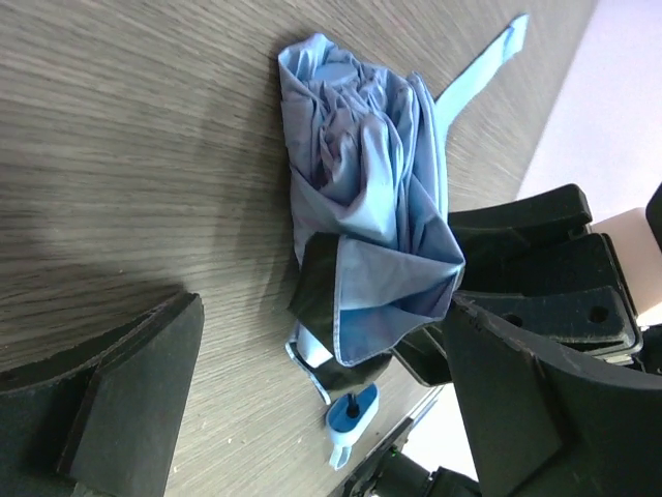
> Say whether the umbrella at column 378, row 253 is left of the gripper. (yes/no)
No.
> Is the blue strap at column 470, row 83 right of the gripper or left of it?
Right.
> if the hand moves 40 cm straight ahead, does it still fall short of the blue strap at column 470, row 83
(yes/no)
No.
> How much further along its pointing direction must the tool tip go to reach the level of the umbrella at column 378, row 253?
0.010 m.
